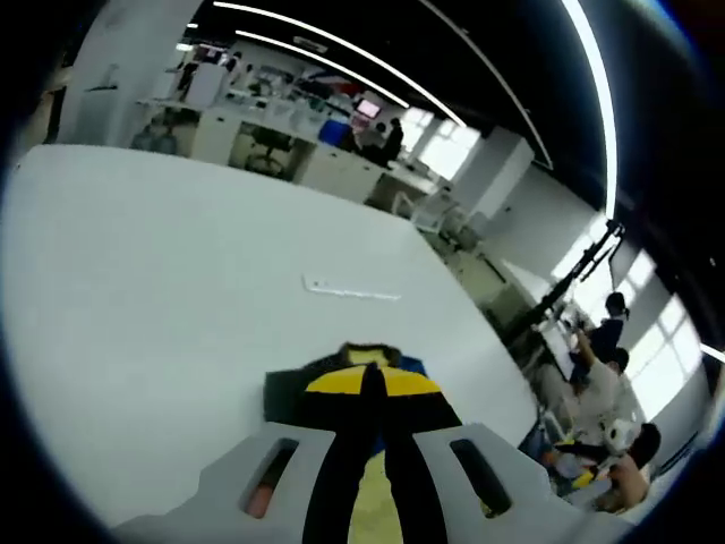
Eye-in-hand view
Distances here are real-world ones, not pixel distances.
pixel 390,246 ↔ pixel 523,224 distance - 4.43m
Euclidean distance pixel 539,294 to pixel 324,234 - 2.51m
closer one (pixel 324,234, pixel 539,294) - Pixel 324,234
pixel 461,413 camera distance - 0.46m
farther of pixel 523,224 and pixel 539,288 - Pixel 523,224
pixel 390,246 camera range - 0.96m
